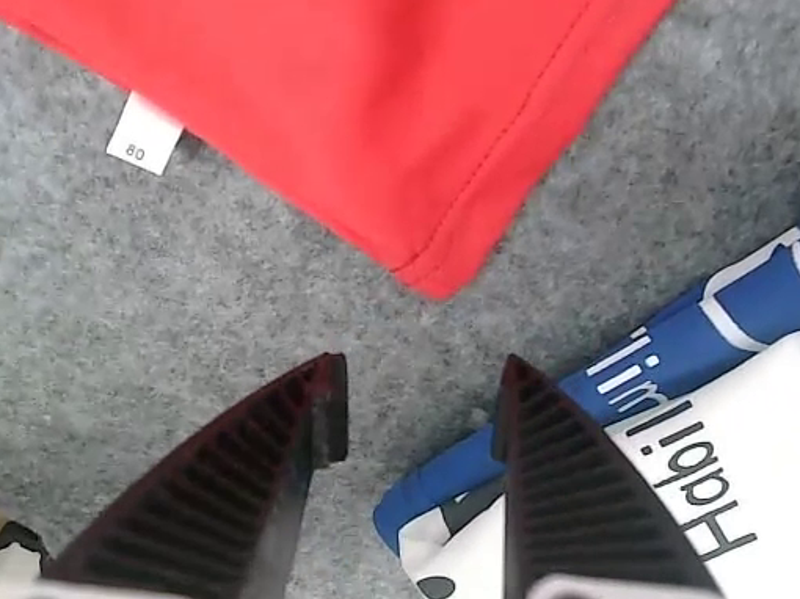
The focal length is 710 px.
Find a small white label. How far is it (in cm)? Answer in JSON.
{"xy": [141, 135], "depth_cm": 18.3}
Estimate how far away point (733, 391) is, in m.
0.185
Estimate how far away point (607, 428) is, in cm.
19.6
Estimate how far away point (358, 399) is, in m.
0.220
